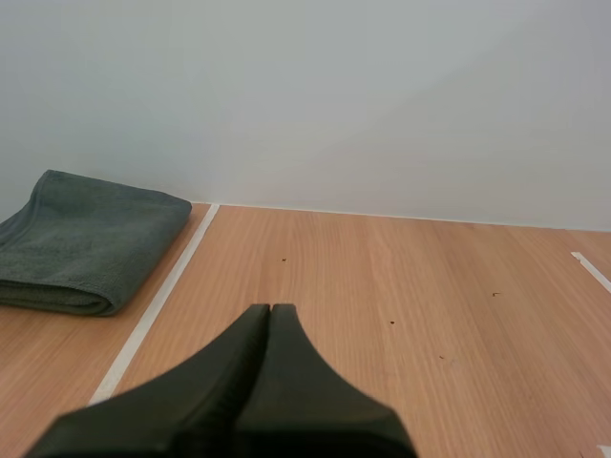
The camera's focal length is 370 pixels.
Question: How do point (369, 92) and point (203, 202) compare, which is closer to the camera?
Answer: Point (369, 92)

Question: farther from camera: the towel at pixel (81, 239) than point (268, 162)? Write 1 for yes and 0 for no.
Answer: 0

Question: Distance from camera to point (363, 265) minus distance to point (420, 363): what is it in m? Roughly is fine.
Answer: 0.11 meters

Question: distance from point (420, 363) to the towel at pixel (81, 239) in m? Roughly is fine.
Answer: 0.33 meters

Question: How far off is point (417, 95) from whoever took this picture in m? Roughly is fine.
Answer: 0.41 meters

Question: Find the real distance, not the image one, between point (268, 162) and point (369, 92). Use m. Roughly is fine.
Answer: 0.15 meters

Question: i need the depth for point (56, 118)
Use m. Roughly is fine.
Answer: 0.45 meters

